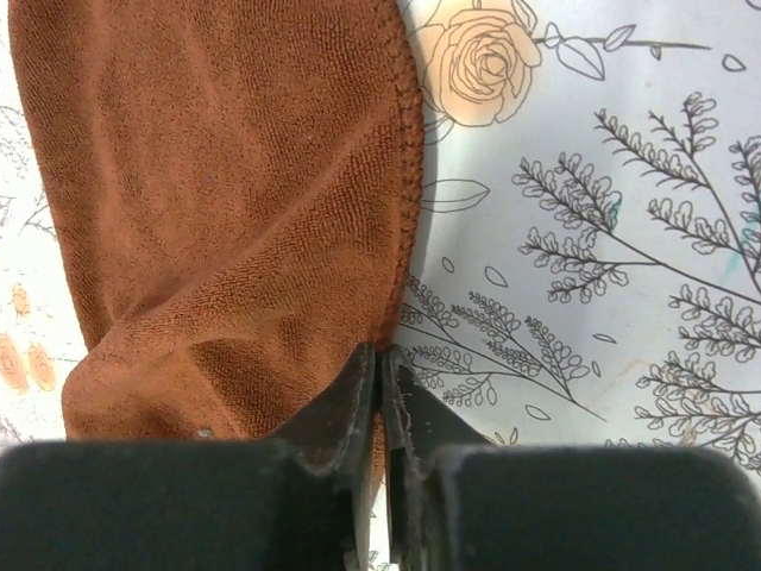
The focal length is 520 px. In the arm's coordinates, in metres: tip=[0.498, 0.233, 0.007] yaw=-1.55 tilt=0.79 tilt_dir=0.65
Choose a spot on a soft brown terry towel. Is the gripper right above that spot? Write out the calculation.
Soft brown terry towel: pixel (225, 119)
Spot straight below the gripper: (390, 345)
Error right in the picture ≈ -0.056 m
Error up in the picture ≈ 0.065 m
Picture right, in the arm's axes = (cos(yaw), sin(yaw)) = (cos(-1.55), sin(-1.55)) = (0.021, -1.000)
Picture up, in the arm's axes = (-sin(yaw), cos(yaw)) = (1.000, 0.021)
Move = error right * picture right + error up * picture up = -0.056 * (0.021, -1.000) + 0.065 * (1.000, 0.021) = (0.064, 0.057) m
New position = tip + move = (0.498, 0.233) + (0.064, 0.057) = (0.562, 0.290) m
Length of the move = sqrt(0.064^2 + 0.057^2) = 0.086 m
Lined up (within 0.02 m)? 0.086 >= 0.02, so no
